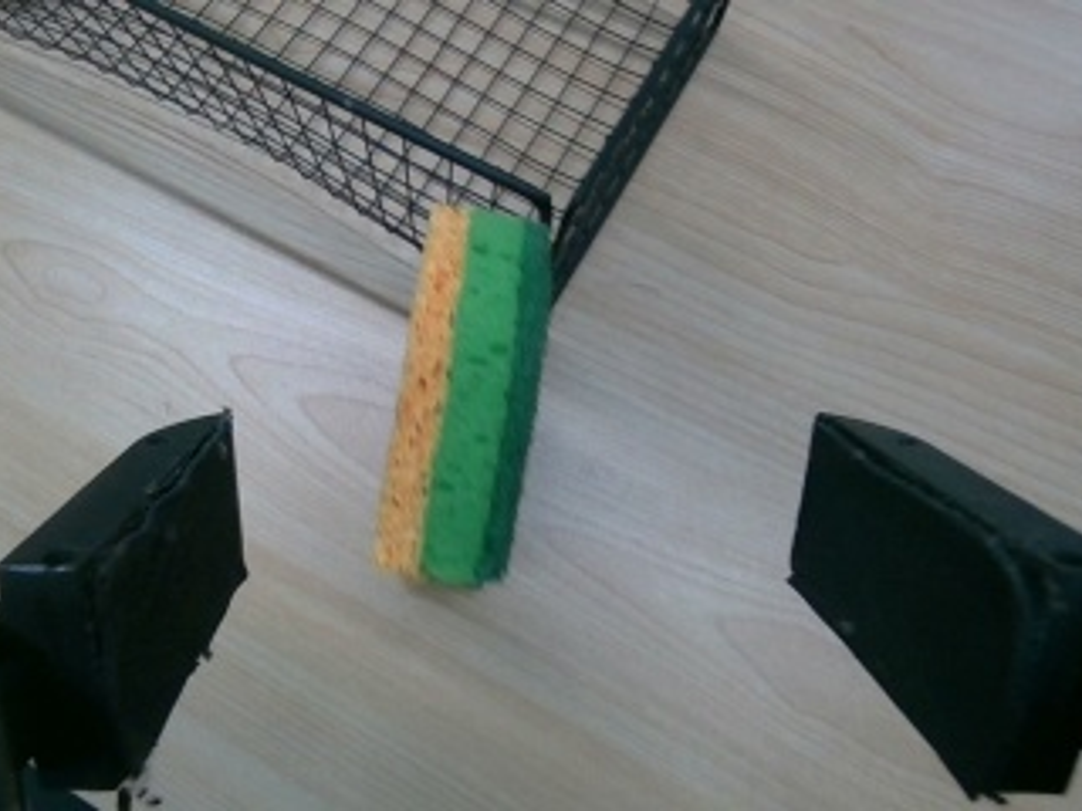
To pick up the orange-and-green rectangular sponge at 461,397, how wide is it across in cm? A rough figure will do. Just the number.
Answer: 3
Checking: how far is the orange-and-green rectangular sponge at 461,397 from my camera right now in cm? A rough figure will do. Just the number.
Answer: 14
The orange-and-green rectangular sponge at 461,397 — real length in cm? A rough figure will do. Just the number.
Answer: 8
